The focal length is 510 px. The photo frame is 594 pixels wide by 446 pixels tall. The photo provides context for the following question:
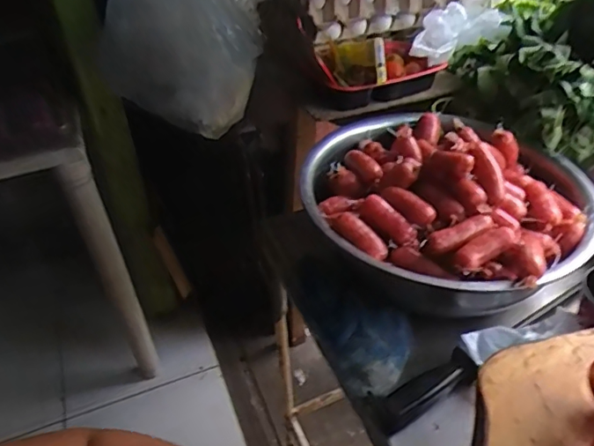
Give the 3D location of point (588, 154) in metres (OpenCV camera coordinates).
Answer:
(0.425, -0.100, 0.739)

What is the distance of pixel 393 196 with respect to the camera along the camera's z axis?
62.0cm

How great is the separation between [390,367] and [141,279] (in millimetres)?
954

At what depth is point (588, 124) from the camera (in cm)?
72.2

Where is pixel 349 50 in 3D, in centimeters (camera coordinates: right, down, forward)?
(8.4, -27.4, 81.6)

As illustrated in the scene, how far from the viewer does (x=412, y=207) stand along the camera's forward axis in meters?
0.606

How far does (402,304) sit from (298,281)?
152 mm

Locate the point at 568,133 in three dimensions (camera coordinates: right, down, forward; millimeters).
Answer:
(393, -129, 734)

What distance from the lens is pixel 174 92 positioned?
3.063ft

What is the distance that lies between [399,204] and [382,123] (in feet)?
0.692

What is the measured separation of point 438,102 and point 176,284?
88.3 cm

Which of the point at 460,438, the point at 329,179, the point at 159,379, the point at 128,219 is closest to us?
the point at 460,438

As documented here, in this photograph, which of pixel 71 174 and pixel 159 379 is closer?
pixel 71 174

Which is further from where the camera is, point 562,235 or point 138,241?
point 138,241

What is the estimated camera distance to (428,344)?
627 millimetres

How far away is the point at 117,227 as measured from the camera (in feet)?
4.051

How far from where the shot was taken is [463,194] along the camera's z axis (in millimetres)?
595

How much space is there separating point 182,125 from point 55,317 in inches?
37.59

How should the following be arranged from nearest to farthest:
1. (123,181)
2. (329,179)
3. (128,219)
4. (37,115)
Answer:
1. (329,179)
2. (37,115)
3. (123,181)
4. (128,219)

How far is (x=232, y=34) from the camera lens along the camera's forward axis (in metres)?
0.883

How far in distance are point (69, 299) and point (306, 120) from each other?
1.020m

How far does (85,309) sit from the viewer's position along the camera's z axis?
5.111 feet
